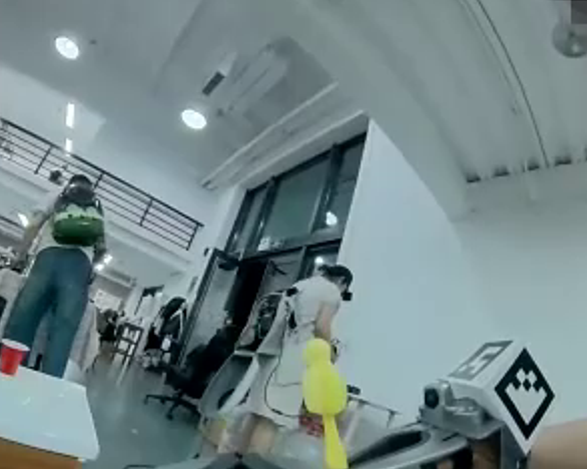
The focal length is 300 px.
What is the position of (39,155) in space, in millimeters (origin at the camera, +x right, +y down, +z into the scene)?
(-4788, -1828, 4757)

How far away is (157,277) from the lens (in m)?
5.990

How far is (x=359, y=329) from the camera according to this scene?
2682 mm

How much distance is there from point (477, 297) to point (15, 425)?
2563 mm

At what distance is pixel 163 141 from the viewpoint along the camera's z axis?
6.362 m

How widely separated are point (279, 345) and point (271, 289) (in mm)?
2805

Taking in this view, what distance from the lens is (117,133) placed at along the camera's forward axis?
5818 millimetres

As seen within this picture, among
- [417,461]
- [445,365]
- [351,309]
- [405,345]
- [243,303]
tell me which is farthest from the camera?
[243,303]

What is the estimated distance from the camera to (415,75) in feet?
6.313

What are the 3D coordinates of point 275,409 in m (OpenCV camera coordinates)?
(-0.078, 0.987, 1.525)

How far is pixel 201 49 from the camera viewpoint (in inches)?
182.37

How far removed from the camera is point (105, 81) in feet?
17.358

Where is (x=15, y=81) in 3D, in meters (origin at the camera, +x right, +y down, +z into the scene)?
(-5.170, -3.415, 4.393)

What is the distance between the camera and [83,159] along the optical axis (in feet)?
17.417

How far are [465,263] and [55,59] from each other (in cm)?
722.4

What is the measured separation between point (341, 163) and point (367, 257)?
7.345ft

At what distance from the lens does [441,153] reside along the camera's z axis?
2298 millimetres

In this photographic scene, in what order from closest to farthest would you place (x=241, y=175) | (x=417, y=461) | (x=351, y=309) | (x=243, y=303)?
(x=417, y=461) → (x=351, y=309) → (x=243, y=303) → (x=241, y=175)

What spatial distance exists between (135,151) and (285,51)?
371.8 centimetres

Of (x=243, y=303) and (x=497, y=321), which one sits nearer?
(x=497, y=321)

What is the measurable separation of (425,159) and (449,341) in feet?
4.355

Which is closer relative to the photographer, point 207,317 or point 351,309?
point 351,309

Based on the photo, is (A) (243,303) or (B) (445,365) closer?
(B) (445,365)
